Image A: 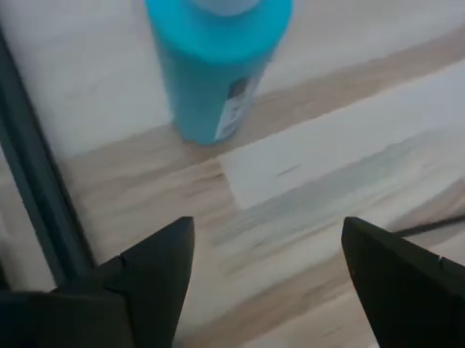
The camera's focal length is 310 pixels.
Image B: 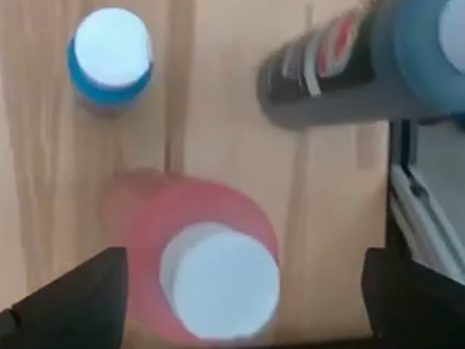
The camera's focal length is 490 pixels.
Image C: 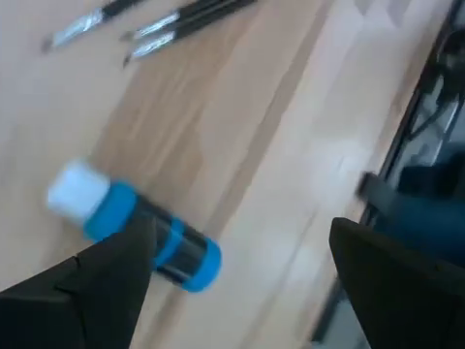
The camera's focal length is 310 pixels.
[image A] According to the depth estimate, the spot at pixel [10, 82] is 8.1 in from the camera.
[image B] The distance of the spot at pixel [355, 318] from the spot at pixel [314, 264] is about 1.8 in.
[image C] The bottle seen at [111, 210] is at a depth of 5.8 in.
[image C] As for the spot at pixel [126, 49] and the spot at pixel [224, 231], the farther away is the spot at pixel [224, 231].
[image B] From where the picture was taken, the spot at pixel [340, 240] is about 12.1 in away.
